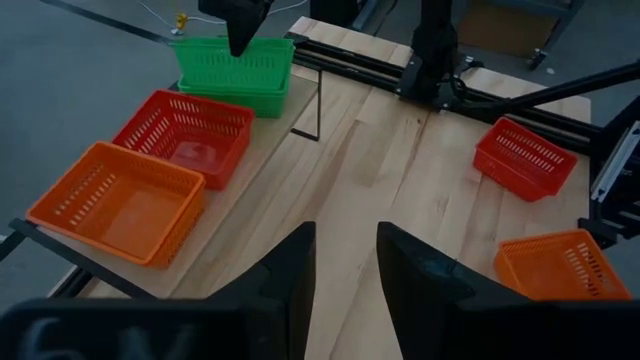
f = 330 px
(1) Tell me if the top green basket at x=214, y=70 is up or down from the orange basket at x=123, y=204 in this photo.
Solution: up
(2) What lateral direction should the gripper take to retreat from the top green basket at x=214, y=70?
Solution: right
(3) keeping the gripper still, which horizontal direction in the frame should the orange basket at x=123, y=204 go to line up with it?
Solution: right
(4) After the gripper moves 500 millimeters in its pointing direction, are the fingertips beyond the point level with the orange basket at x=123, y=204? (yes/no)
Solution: yes
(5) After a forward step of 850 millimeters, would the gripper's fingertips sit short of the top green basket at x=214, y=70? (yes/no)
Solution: no
